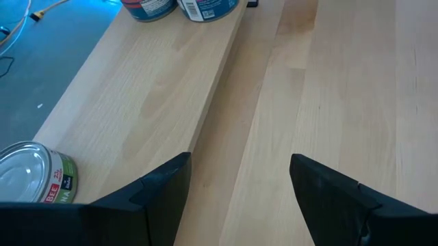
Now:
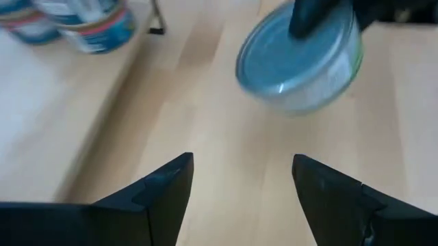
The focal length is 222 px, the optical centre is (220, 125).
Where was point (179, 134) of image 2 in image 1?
[288, 95]
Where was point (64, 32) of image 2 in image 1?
[181, 0]
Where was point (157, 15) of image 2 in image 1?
out of view
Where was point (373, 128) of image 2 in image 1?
out of view
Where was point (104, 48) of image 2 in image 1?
[215, 14]
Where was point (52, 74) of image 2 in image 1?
[168, 42]
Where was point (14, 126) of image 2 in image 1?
[143, 85]
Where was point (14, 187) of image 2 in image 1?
[151, 135]
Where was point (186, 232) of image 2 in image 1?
hidden
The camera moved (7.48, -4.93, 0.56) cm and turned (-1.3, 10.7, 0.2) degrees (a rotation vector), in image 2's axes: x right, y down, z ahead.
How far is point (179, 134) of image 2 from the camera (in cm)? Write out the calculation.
Same point in image 1: (288, 95)
Lens distortion: small
With the camera's turn undone = (288, 95) rotated by (1.3, -10.7, -0.2) degrees = (245, 91)
Shift in x = 245 - 179 = 66 px
Pixels from centre = 245 - 220 = 25 px
Depth = (focal length * move right - pixels from centre * move ahead) / shift = (222 * 7.48 - 25 * 0.56) / 66 = (1660.56 - 14) / 66 = 1646.56 / 66 = 24.9 cm
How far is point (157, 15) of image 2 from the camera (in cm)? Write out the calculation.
Same point in image 1: out of view, so can't triangulate
Depth ~ 29.3 cm
